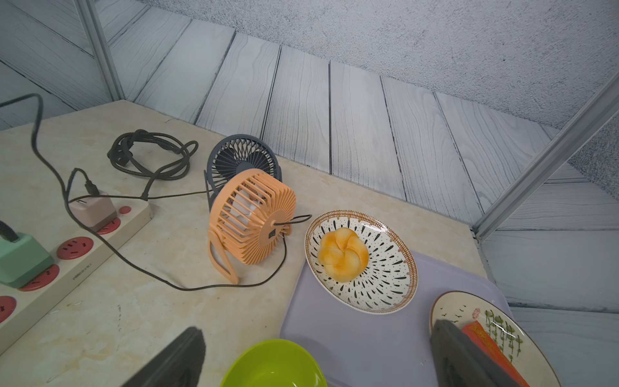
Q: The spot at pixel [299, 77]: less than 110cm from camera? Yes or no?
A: Yes
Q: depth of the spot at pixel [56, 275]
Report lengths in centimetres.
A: About 26.7cm
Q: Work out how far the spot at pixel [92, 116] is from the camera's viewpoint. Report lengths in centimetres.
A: About 55.4cm
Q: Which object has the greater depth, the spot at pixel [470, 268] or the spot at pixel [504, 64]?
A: The spot at pixel [504, 64]
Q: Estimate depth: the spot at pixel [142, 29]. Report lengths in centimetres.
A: About 59.5cm
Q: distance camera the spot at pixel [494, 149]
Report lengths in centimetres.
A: About 50.6cm
